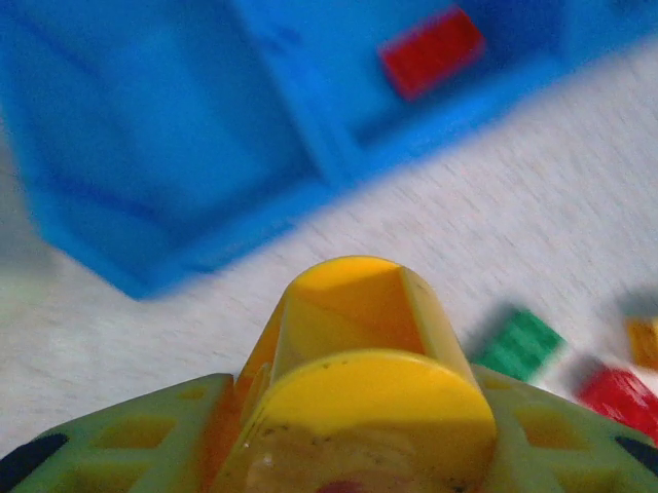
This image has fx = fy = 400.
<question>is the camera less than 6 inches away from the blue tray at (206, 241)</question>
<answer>nope</answer>
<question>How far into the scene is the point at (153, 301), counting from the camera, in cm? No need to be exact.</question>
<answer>30 centimetres</answer>
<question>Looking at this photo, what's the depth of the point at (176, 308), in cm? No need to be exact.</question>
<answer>30 centimetres</answer>
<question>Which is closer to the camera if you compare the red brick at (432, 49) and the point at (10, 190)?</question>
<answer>the red brick at (432, 49)</answer>
